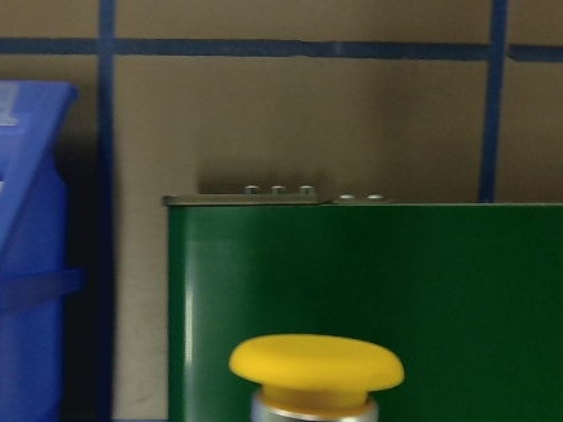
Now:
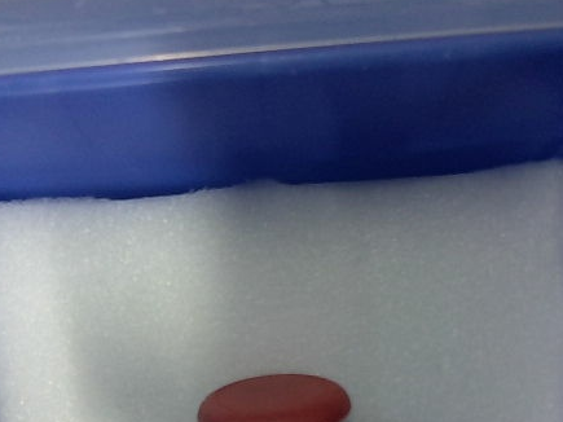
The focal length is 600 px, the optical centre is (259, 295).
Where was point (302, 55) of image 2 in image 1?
out of view
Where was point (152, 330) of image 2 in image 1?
out of view
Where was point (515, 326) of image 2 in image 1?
hidden
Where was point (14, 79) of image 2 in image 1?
out of view
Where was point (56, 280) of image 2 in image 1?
out of view
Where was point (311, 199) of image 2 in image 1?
out of view
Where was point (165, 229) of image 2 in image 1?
out of view
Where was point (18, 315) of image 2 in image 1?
out of view
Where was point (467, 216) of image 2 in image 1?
out of view
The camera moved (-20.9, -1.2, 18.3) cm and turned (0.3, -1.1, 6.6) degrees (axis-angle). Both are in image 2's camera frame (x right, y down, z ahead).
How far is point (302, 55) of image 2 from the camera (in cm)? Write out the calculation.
Match in image 1: out of view, so can't triangulate
Estimated depth ~ 12.8 cm
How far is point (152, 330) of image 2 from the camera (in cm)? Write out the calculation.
Match in image 1: out of view, so can't triangulate
Estimated depth ~ 16.8 cm
